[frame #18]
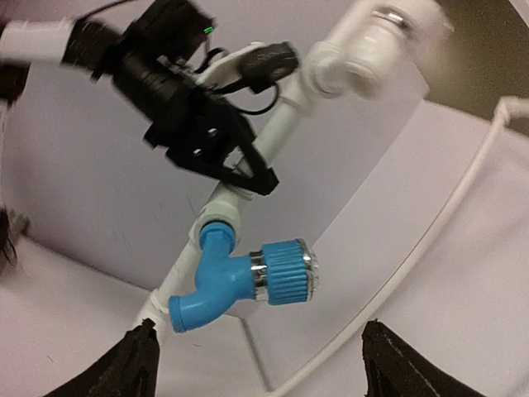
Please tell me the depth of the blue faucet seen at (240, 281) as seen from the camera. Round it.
Its depth is about 15 cm.
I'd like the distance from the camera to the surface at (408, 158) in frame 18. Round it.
It's roughly 71 cm from the lens.
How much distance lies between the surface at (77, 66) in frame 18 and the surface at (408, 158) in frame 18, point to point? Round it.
I'd say 77 cm.
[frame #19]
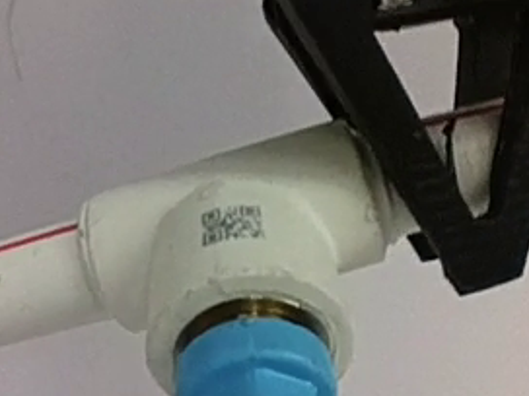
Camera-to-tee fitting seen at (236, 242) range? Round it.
11 cm or so.
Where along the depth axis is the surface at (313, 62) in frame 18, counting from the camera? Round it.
About 18 cm from the camera.
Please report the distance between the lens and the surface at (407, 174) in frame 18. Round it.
Roughly 69 cm from the viewpoint.
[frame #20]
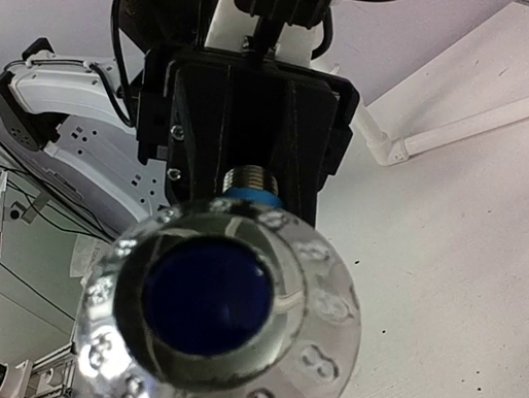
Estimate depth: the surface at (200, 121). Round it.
12 cm.
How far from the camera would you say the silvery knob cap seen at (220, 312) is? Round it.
Looks like 7 cm.
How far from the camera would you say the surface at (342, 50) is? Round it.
I'd say 59 cm.
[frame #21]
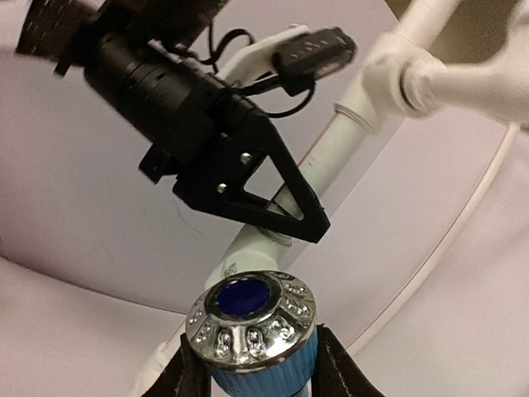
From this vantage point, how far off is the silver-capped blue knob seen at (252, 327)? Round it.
7 cm from the camera.
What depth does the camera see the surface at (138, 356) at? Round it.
52 cm.
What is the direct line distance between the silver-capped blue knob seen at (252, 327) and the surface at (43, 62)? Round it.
Best guess: 53 cm.
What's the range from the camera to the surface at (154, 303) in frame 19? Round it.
It's 12 cm away.
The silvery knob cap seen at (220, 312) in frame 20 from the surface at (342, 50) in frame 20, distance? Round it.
It's about 62 cm.
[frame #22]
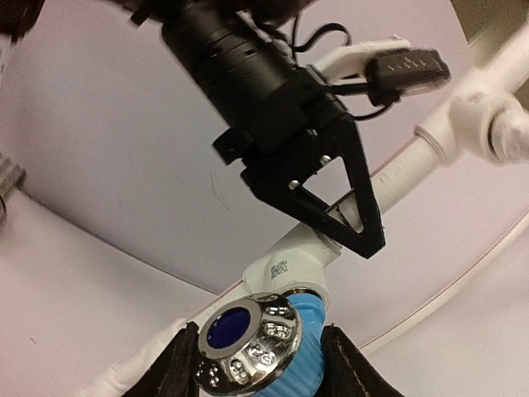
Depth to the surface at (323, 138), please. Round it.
14 cm from the camera.
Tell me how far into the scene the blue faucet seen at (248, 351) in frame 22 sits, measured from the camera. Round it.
Close to 7 cm.
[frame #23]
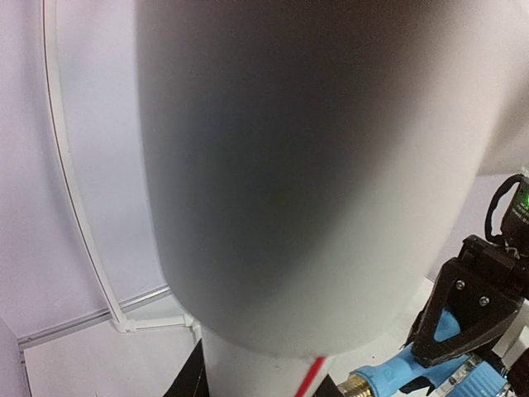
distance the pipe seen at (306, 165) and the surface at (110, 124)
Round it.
Somewhere around 52 cm.
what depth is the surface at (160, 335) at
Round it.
It's 58 cm away.
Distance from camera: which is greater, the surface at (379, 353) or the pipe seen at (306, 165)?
The surface at (379, 353) is more distant.
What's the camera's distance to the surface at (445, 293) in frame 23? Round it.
15 cm or so.
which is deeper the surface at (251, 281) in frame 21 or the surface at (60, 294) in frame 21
The surface at (60, 294) in frame 21 is more distant.
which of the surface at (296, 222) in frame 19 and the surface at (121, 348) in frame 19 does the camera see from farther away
I think the surface at (121, 348) in frame 19.
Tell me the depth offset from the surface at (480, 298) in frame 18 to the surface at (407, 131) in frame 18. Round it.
33 cm farther.
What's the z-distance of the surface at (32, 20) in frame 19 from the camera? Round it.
The depth is 53 cm.
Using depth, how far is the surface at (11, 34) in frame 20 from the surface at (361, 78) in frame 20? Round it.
I get 65 cm.
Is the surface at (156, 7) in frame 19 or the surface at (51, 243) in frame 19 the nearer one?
The surface at (51, 243) in frame 19, it seems.
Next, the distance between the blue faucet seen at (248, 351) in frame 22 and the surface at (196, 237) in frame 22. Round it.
Estimated: 63 cm.
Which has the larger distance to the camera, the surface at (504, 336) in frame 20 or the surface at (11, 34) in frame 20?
The surface at (11, 34) in frame 20 sits farther back.
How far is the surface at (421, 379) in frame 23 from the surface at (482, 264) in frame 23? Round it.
Roughly 9 cm.
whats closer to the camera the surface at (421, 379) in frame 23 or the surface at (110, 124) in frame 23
The surface at (421, 379) in frame 23, I think.
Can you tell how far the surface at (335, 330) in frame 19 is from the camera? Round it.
11 cm from the camera.
